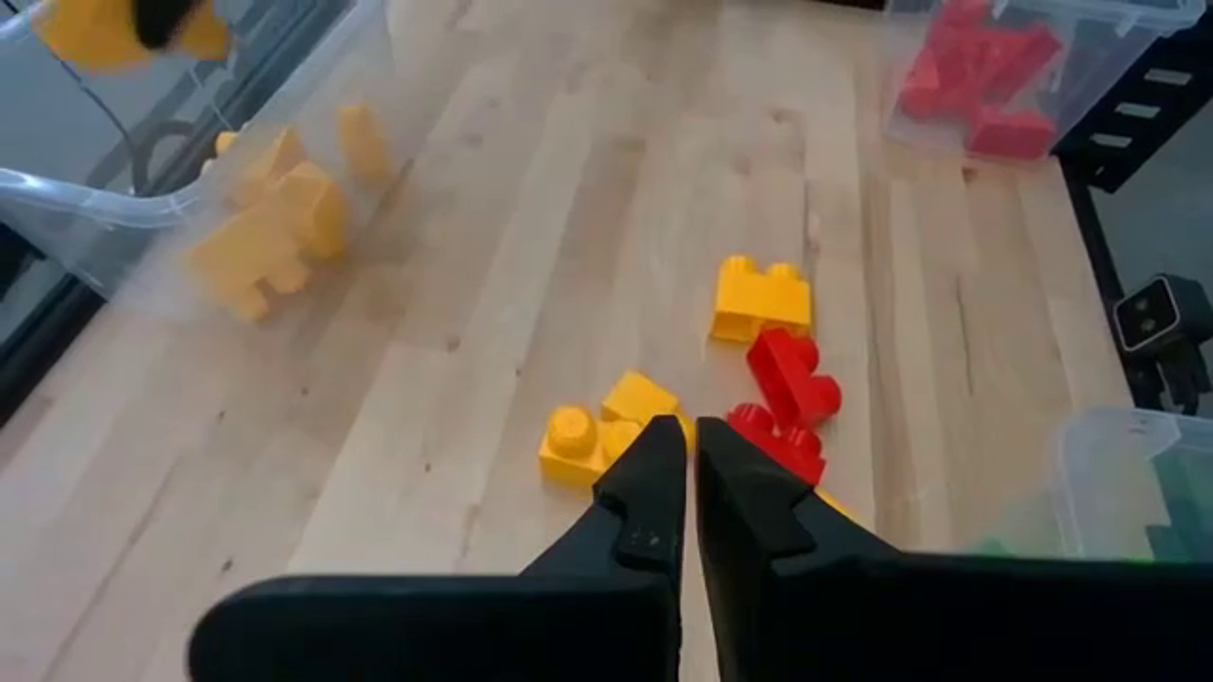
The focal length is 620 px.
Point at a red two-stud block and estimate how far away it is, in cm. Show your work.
Position in the image: (802, 396)
Edges: (763, 331), (818, 423)
Span in pixels = √((818 − 763)² + (423 − 331)²) = 107 px
Actual span ≈ 6.9 cm
Depth = focal length × actual span / span in pixels = 620 × 6.9 / 107 = 40.0 cm
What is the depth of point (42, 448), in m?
0.37
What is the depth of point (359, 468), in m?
0.38
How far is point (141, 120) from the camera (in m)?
0.44
